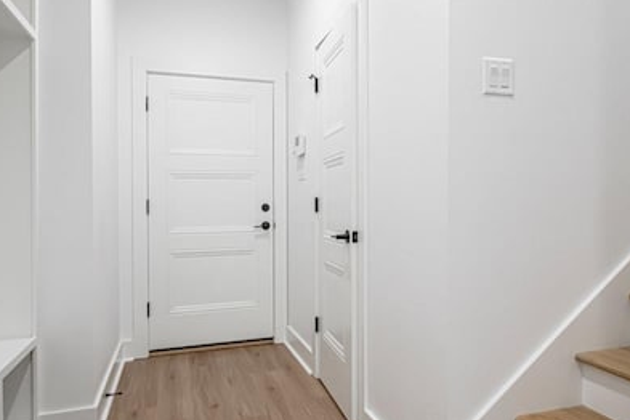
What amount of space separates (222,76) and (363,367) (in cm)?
235

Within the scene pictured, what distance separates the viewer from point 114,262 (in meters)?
2.89

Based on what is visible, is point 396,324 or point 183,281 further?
point 183,281

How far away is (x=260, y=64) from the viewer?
340cm

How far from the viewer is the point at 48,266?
2.09m

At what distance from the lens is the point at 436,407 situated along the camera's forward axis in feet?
4.65

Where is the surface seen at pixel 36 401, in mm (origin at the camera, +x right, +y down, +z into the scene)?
(-1254, 866, 2063)

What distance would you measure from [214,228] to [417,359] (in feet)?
7.11

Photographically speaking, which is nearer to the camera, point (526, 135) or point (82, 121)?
point (526, 135)

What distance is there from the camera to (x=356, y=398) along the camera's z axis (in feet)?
6.83

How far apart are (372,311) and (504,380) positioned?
64cm

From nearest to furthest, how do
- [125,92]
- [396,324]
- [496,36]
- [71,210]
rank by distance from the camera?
[496,36] < [396,324] < [71,210] < [125,92]

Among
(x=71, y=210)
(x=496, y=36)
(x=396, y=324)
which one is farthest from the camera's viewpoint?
(x=71, y=210)

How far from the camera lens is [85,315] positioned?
2.14 meters

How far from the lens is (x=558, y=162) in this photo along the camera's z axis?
1444mm

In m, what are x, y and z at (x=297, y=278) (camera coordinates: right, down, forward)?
(-0.12, 0.50, 3.23)

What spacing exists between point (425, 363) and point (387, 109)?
0.97 meters

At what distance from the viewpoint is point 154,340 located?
323 cm

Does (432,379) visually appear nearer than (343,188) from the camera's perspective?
Yes

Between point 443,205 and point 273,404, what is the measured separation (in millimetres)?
1596

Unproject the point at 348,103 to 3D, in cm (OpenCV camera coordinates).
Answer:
(17, -52, 211)

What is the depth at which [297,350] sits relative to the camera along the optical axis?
314 centimetres

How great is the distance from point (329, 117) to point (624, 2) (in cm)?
141
